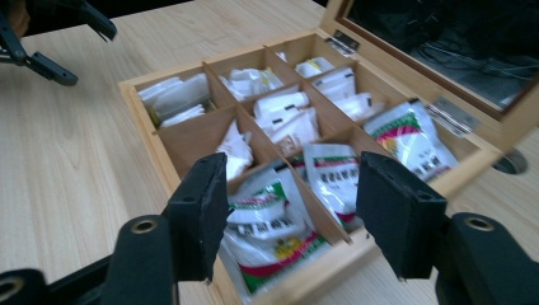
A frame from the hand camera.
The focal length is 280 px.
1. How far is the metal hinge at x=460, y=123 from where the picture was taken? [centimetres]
22.7 centimetres
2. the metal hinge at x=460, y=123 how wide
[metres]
0.019 metres
